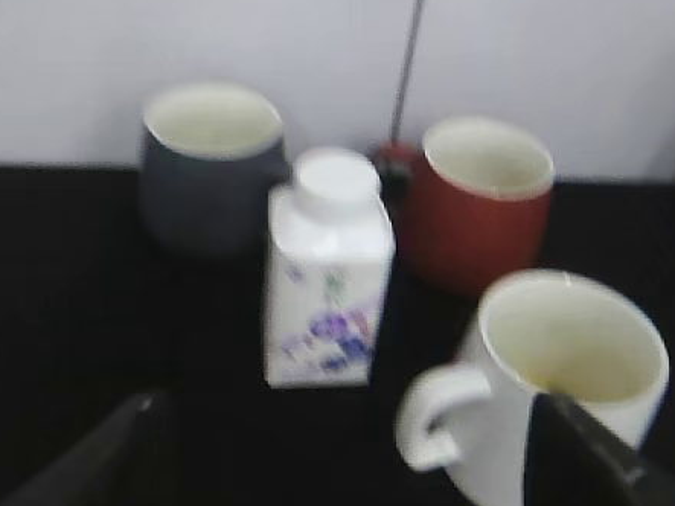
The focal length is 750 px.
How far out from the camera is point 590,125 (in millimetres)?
558

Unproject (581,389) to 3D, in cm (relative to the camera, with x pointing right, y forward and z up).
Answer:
(12.0, 37.3, -6.7)

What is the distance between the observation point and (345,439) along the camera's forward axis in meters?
0.38

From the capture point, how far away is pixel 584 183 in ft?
1.96

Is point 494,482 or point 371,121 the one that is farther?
point 371,121

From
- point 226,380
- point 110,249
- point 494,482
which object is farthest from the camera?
point 110,249

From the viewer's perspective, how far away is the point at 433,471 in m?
0.37

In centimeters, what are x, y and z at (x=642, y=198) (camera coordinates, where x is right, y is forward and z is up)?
(23.8, 59.1, 4.2)

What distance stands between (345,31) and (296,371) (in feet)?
0.79

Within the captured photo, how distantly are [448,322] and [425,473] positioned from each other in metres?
0.11

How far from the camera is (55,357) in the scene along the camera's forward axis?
40.4 cm

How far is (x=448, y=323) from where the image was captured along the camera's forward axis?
453mm

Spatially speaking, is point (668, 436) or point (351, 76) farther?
point (351, 76)

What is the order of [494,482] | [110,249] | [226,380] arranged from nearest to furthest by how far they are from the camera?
[494,482]
[226,380]
[110,249]

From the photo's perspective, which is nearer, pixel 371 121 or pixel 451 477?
pixel 451 477

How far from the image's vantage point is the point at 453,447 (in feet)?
1.15

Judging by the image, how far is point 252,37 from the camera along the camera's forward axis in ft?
1.64

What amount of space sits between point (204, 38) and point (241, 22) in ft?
0.09

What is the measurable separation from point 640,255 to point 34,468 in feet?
1.34

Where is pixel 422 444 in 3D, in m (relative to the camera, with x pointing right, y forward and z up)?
(0.039, 0.348, -0.088)

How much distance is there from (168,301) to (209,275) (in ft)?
0.11

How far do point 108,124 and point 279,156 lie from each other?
5.43 inches

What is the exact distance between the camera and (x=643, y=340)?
1.146 ft
